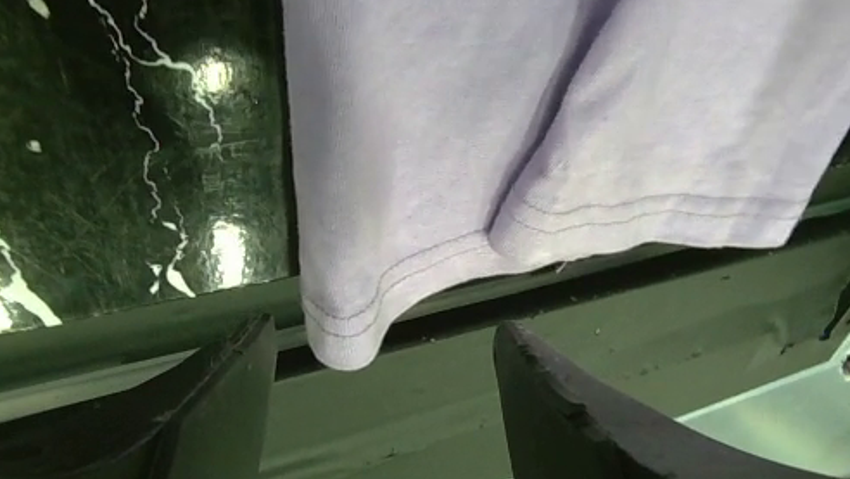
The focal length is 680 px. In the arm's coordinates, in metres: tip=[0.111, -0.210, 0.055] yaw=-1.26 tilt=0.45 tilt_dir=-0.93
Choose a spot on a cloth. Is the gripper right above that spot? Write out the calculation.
Cloth: pixel (572, 44)
Spot straight below the gripper: (333, 249)
Error right in the image ≈ 0.070 m
Error up in the image ≈ 0.039 m
Image right, in the arm's axes = (cos(yaw), sin(yaw)) = (cos(-1.26), sin(-1.26)) = (0.306, -0.952)
Image up, in the arm's axes = (-sin(yaw), cos(yaw)) = (0.952, 0.306)
Move = error right × image right + error up × image up = 0.070 × (0.306, -0.952) + 0.039 × (0.952, 0.306) = (0.059, -0.055) m
Goal = tip + move = (0.111, -0.210) + (0.059, -0.055) = (0.170, -0.265) m
Distance to move = √(0.059² + (-0.055)²) = 0.081 m
Lined up (within 0.02 m)? 0.081 ≥ 0.02, so no
